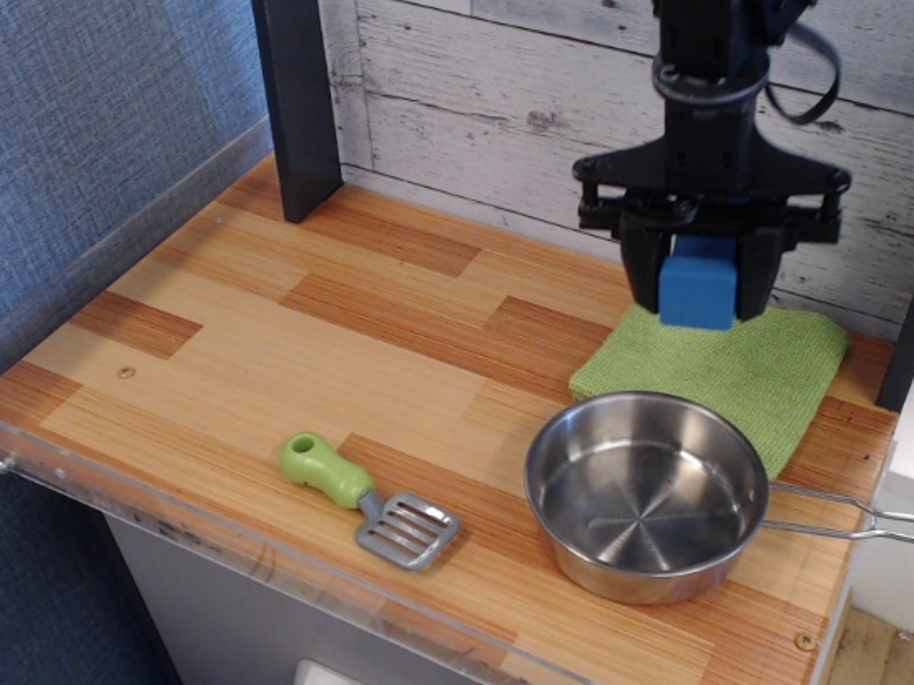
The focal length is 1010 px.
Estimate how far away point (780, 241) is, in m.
0.381
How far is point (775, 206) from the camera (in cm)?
38.0
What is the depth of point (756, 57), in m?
0.343
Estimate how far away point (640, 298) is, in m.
0.423
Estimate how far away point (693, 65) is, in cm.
33.7
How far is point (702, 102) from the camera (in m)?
0.336
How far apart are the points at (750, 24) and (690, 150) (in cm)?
5.0
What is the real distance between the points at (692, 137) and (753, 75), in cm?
3.0
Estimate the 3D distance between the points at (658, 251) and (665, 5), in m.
0.108
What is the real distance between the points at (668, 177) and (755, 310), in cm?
7.2
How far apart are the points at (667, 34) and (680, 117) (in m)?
0.030
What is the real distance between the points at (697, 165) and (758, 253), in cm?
4.5
